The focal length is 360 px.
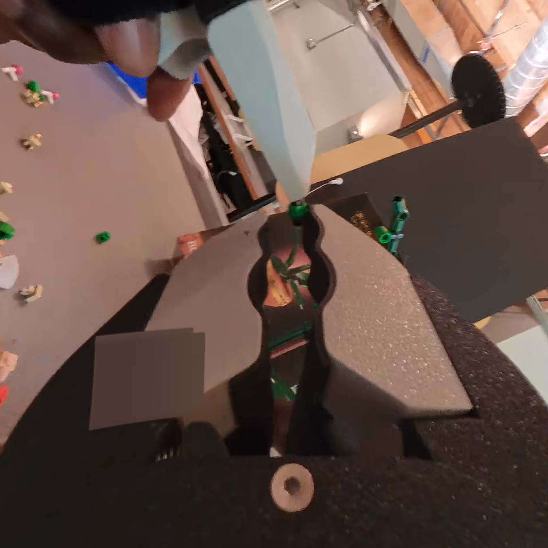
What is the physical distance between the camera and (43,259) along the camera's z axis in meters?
0.242

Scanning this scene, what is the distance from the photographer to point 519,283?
1.644ft

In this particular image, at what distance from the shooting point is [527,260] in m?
0.511

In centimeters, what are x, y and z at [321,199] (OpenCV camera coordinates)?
(7.4, -11.6, 52.1)

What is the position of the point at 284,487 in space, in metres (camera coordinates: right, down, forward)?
(0.002, 0.030, 0.055)

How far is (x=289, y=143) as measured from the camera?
0.312ft

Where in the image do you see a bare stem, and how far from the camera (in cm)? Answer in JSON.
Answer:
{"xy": [400, 208], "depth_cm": 19.7}

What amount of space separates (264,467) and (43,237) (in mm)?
254

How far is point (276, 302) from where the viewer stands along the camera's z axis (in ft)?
1.260

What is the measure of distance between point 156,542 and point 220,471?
0.010 meters

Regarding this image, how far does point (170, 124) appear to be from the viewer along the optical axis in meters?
0.686

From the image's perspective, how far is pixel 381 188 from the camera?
52.8cm

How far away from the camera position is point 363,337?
0.077 m
